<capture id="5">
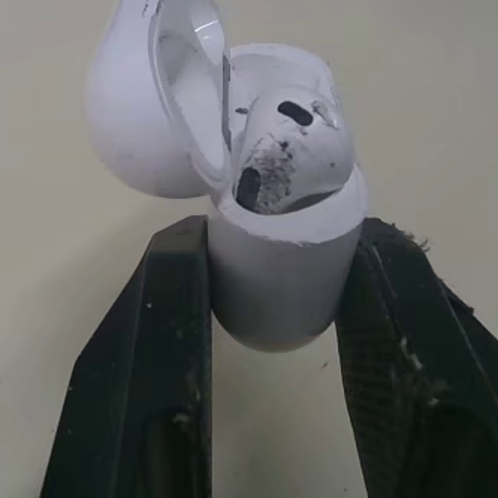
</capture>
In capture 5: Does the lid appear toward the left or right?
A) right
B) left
B) left

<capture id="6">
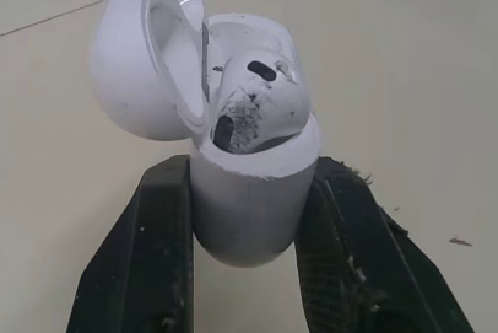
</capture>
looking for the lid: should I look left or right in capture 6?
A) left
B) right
A) left

